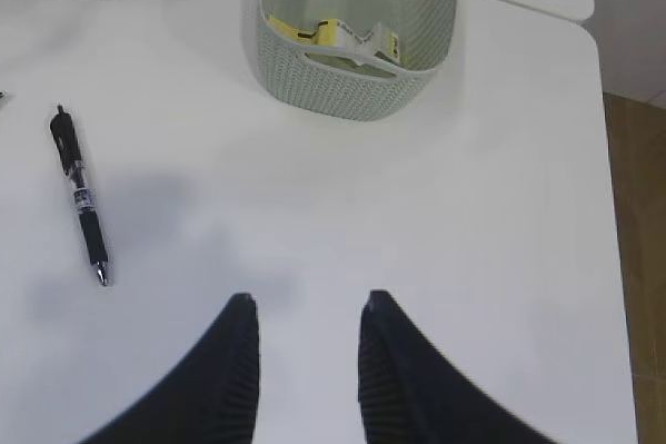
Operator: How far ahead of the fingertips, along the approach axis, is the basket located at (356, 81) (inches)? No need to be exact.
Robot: 12
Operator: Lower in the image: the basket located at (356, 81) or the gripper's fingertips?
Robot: the gripper's fingertips
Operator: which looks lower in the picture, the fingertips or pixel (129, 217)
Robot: the fingertips
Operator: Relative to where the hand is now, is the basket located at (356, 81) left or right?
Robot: right
